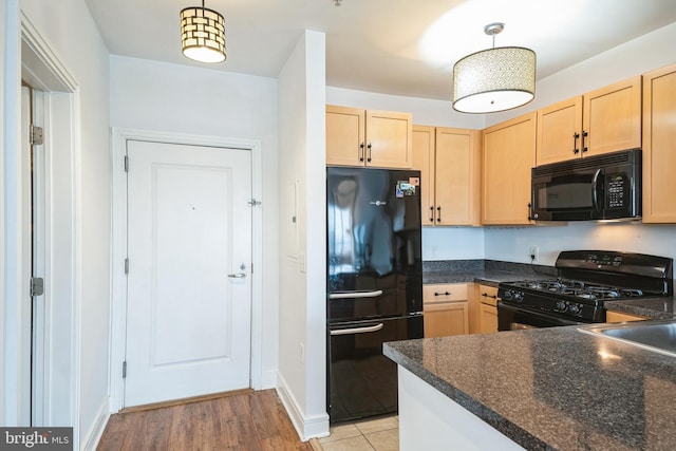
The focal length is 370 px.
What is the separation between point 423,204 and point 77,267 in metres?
2.61

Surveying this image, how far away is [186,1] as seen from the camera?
208 cm

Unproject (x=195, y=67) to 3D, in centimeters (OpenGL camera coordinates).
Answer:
(-114, 127, -295)

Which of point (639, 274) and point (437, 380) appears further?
point (639, 274)

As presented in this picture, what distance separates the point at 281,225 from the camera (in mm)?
3053

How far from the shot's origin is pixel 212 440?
231cm

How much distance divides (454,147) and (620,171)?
1.39 meters

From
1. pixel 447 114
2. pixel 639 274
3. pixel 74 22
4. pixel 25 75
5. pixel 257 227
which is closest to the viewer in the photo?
pixel 25 75

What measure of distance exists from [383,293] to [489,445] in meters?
1.73

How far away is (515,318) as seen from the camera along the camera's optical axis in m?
2.64

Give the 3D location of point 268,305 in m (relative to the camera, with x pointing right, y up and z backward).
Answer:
(-0.59, -0.68, -3.12)

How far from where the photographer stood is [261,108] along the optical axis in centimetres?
313

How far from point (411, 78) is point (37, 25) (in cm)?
257

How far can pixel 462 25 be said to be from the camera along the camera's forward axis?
7.65 ft

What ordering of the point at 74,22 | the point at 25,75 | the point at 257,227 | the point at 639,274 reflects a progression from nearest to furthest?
1. the point at 25,75
2. the point at 74,22
3. the point at 639,274
4. the point at 257,227

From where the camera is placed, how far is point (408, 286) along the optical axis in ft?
8.70

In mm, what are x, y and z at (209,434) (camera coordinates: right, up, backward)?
(-833, -1358, -2387)

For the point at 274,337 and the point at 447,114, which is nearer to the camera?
the point at 274,337

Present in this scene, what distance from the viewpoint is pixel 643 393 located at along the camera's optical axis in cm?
82

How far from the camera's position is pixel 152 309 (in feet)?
9.30

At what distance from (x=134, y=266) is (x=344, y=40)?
2.27 meters

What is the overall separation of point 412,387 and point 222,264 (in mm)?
2190

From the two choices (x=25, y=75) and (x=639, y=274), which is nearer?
(x=25, y=75)
